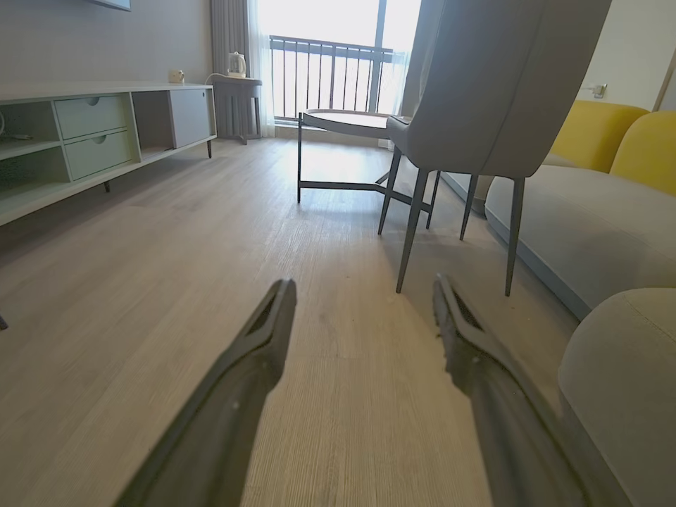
Find the grey upholstered chair and give the pixel. Don't guess: give "None" if it isn't shown. (488,85)
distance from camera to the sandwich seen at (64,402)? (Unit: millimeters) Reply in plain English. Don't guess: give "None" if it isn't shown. None
Roughly how far is the spot at (58,396) from the spot at (266,96) in the actual scene? (Unit: millimeters) Reply in plain English. As the crow flies, the spot at (58,396) to the spot at (266,96) is 3565 millimeters.
What depth would a depth sensor at the camera report for the spot at (91,82)? (Unit: millimeters) Reply in plain English. The spot at (91,82) sits 1588 millimeters from the camera.
